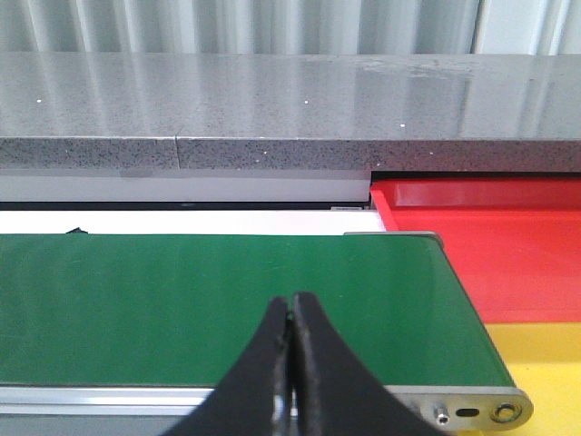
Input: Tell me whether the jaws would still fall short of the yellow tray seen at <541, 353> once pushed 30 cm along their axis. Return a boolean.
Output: false
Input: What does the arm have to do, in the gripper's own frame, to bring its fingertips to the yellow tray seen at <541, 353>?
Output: It's 18.2 cm to the right, 14.6 cm down and 17.6 cm forward.
